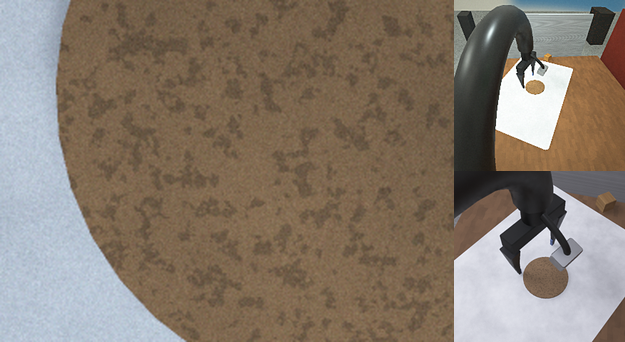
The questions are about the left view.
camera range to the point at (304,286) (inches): 4
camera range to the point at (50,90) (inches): 4
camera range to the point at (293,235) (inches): 4
